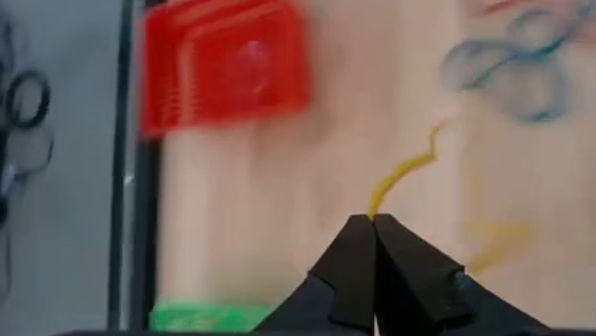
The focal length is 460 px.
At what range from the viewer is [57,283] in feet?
6.406

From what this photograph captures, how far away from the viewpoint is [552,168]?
0.940 feet

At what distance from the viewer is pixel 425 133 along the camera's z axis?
1.092 ft

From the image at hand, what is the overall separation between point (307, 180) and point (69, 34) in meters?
1.997

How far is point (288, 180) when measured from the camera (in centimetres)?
39.3

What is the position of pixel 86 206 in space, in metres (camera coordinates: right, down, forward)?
(-0.837, 0.155, 1.879)

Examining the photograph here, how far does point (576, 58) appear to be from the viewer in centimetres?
28.3

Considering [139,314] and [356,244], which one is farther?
[139,314]

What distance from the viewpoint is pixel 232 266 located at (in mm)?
420

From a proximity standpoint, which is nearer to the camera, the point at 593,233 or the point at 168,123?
the point at 593,233

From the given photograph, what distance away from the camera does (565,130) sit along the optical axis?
0.284m

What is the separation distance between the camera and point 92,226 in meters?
1.855

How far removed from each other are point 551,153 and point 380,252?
9.99 inches

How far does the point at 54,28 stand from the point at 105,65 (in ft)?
1.402

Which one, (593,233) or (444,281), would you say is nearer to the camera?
(444,281)

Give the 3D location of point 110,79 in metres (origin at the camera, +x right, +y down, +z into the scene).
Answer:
(-0.736, -0.349, 1.856)

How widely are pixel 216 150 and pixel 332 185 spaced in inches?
5.01

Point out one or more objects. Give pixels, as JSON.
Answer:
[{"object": "yellow rubber band", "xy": [406, 171]}]
